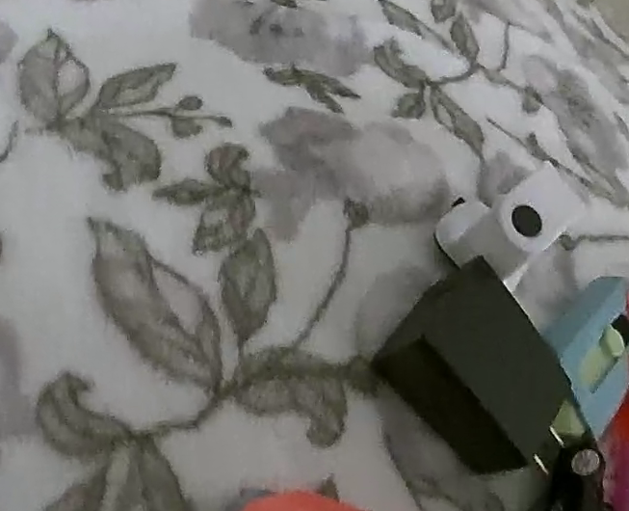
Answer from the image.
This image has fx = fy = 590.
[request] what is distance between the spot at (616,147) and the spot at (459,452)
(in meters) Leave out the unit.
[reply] 0.216
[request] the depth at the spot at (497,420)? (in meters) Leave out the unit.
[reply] 0.154
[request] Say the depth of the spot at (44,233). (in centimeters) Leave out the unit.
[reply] 15.9
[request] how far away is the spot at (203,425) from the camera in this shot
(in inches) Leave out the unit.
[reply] 5.9
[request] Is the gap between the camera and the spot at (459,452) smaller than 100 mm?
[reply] No.
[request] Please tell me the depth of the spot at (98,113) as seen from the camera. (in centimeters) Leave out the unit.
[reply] 18.6
